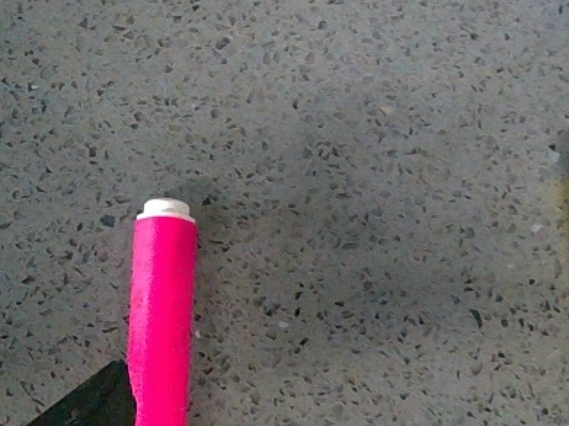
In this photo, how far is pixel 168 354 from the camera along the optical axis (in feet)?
0.459

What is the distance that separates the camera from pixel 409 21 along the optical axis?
0.558 feet

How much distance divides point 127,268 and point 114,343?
0.020 m

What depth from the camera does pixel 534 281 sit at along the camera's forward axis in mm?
156

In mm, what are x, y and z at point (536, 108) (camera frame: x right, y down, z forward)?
(73, -30, 166)

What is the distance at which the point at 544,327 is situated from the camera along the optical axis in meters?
0.153

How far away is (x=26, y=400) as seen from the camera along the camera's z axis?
0.467ft

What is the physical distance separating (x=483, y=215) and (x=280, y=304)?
6.2 centimetres

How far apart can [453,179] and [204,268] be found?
0.238ft

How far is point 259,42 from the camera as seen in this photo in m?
0.165

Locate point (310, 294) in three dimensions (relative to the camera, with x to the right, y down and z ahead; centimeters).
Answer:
(0.7, 2.2, 15.2)

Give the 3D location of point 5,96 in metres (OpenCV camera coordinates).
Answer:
(-0.074, -0.031, 0.159)

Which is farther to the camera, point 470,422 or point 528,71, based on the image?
point 528,71

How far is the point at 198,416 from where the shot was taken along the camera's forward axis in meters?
0.144

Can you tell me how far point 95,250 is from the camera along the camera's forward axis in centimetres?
15.2

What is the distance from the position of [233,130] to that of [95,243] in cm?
4.7

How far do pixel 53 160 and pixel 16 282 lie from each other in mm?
33

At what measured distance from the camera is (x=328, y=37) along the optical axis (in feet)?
0.549

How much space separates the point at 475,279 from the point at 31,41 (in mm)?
136

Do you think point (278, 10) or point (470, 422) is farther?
point (278, 10)
